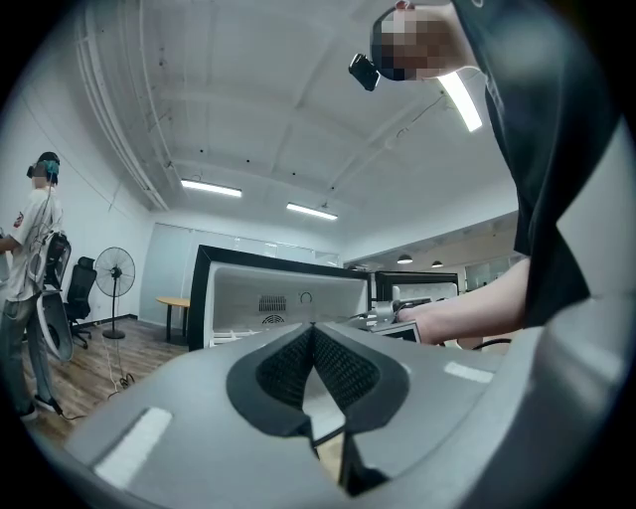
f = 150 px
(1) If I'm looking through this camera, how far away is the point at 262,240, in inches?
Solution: Around 180.1 in.
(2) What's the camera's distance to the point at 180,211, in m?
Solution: Looks like 3.407 m.
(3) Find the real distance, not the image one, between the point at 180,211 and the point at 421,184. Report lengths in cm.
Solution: Close to 673.8 cm.
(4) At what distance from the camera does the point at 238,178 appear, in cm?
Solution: Depth: 353.5 cm.
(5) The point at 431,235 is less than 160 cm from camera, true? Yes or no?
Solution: No
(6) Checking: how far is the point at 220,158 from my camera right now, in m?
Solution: Approximately 2.897 m.
